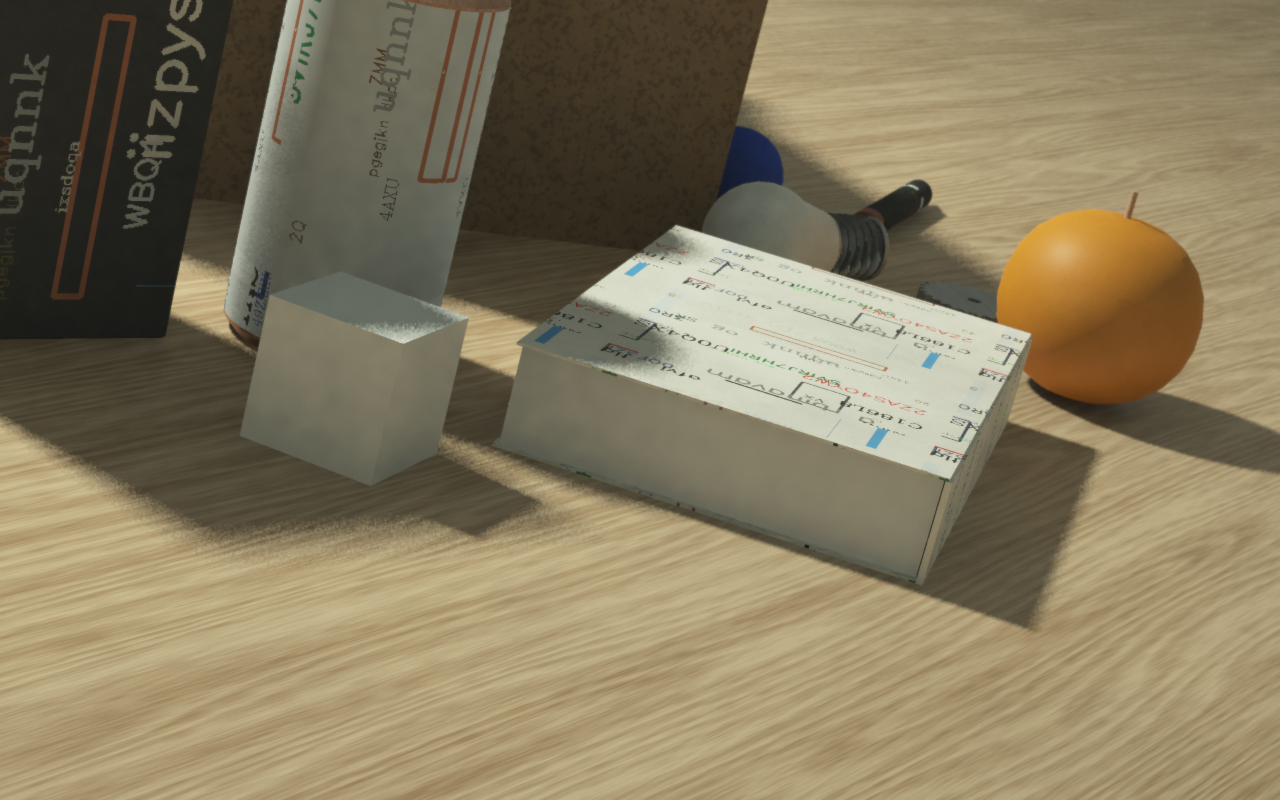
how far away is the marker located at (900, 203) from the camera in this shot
1.215 metres

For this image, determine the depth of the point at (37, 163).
0.781 metres

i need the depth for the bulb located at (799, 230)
1.024 metres

